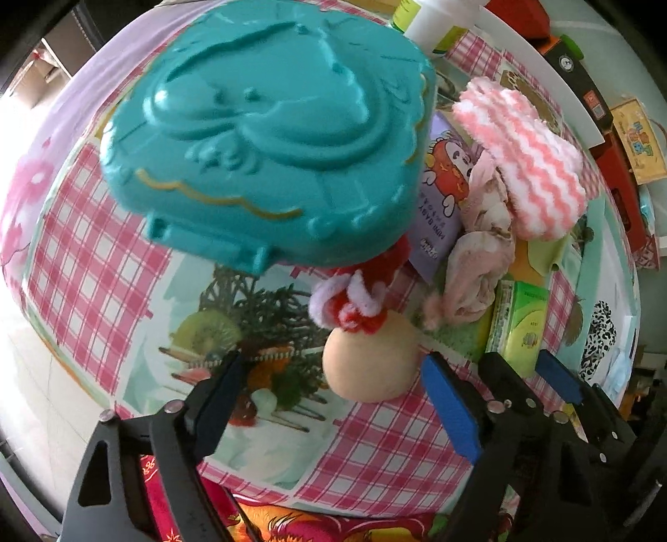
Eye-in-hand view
Prompt: What's the camera's distance to the spot at (x=317, y=330)?
A: 12.7 cm
B: 45.8 cm
C: 6.7 cm
D: 24.1 cm
Response: A

Prompt: Judging from the image, how far is the spot at (x=116, y=238) from the spot at (x=265, y=319)?
A: 5.8 cm
B: 10.1 cm
Response: B

Prompt: Depth estimate for the spot at (x=188, y=377), please.
A: 21.6 cm
B: 11.1 cm
Response: B

Prompt: Distance of the spot at (x=194, y=363) from the lens?
A: 18.7 cm
B: 11.2 cm
Response: B

Prompt: Depth estimate for the spot at (x=265, y=319), please.
A: 20.7 cm
B: 12.2 cm
Response: B

